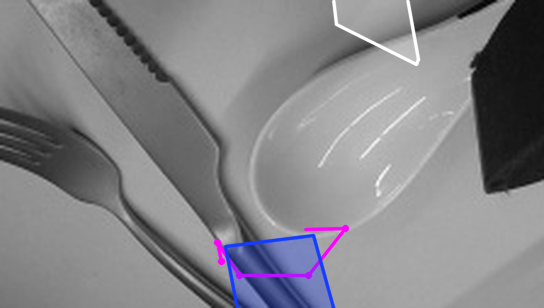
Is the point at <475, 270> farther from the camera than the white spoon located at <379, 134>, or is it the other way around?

point at <475, 270>

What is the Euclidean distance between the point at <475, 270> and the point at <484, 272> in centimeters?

0.3

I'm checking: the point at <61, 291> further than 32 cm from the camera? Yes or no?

no

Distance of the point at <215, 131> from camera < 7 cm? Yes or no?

no

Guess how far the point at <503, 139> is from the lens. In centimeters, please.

7.8

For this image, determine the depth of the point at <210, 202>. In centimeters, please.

16.7

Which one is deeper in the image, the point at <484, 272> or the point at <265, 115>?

point at <484, 272>

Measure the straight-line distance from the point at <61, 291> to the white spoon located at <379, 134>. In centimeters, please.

14.5

